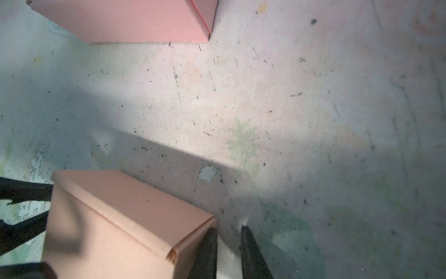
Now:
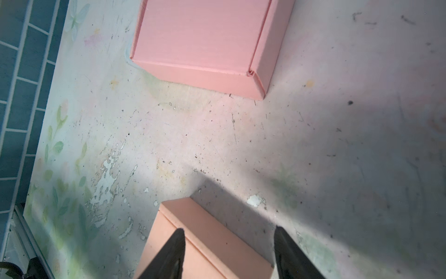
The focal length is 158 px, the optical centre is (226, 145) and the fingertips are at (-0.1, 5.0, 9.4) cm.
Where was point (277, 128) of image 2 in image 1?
[227, 74]
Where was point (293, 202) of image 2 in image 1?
[255, 166]
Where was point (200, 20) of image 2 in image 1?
out of view
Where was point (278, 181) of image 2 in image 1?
[234, 142]
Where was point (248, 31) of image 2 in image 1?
out of view
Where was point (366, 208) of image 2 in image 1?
[345, 155]
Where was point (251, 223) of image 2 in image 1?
[206, 203]
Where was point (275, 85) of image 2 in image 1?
[221, 20]
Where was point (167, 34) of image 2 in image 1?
out of view
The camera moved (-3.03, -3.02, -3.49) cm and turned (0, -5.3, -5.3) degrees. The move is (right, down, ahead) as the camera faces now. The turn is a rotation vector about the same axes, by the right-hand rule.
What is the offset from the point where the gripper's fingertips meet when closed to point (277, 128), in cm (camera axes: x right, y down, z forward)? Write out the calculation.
Same point in image 1: (227, 74)
Lens distortion: small
Without the rotation = (227, 74) rotated by (0, 5.3, 5.3) degrees = (248, 75)
Parallax in y = 75 − 128 = -53 px
Pixels from centre = 75 − 145 = -70 px
Depth = (focal length × move down − pixels from centre × move ahead) ÷ parallax = (158 × (-3.02) − (-70) × (-3.49)) ÷ (-53) = (-477.16 − 244.3) ÷ (-53) = -721.46 ÷ (-53) = 13.6 cm
Right of the camera = (x − centre x) × depth ÷ focal length = (277 − 226) × 13.6 ÷ 158 = 4.4 cm
Down from the camera = (y − centre y) × depth ÷ focal length = (128 − 145) × 13.6 ÷ 158 = -1.5 cm
From the fingertips = (right, down, depth) − fingertips = (4.4, -1.5, 13.6) − (-0.1, 5.0, 9.4) = (4.5, -6.5, 4.2) cm
Is that point where the fingertips would close? no
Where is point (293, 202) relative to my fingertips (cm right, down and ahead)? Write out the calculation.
Same point in image 1: (255, 166)
Lens distortion: small, but non-square pixels can throw off triangulation
Depth ≈ 13.1 cm
Right of the camera ≈ 5.5 cm
Down from the camera ≈ 4.4 cm
From the fingertips = (right, down, depth) − fingertips = (5.5, 4.4, 13.1) − (-0.1, 5.0, 9.4) = (5.6, -0.6, 3.7) cm
Is that point where the fingertips would close? no
